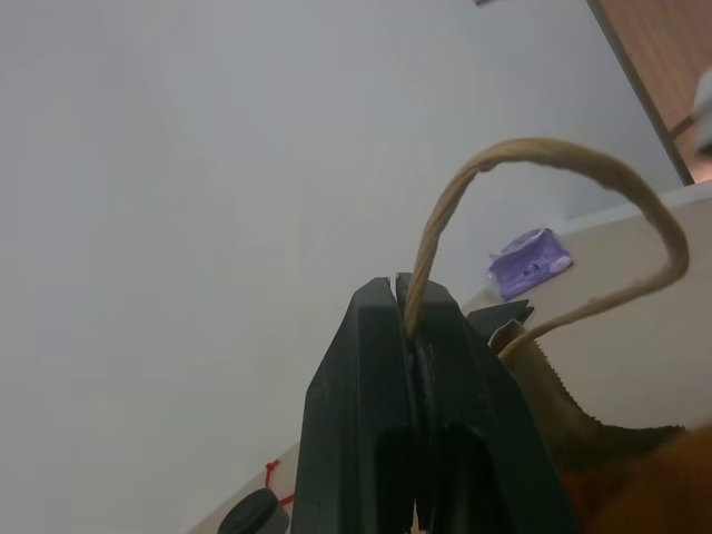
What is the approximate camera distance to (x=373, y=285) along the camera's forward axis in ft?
0.27

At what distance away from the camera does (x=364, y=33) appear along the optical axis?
80.6 centimetres

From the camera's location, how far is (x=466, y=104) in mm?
858

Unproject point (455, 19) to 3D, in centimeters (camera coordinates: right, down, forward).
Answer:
(19.9, -50.1, 87.8)

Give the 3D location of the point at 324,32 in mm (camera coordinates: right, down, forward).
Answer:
(-57, -423, 785)

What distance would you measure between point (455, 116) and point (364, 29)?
0.23m

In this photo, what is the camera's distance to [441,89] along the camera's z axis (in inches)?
33.17

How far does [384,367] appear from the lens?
0.06 meters

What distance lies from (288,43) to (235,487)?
71.8 centimetres

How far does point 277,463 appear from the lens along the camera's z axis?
61.6cm

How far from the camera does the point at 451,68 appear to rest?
0.86m

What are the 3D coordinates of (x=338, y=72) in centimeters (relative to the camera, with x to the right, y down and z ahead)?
(-3.1, -34.9, 78.3)

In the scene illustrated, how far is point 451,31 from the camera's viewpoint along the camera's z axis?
86.9 centimetres

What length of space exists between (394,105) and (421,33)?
6.58 inches

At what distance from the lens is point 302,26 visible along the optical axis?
0.78 m

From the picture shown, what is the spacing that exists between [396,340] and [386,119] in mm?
785
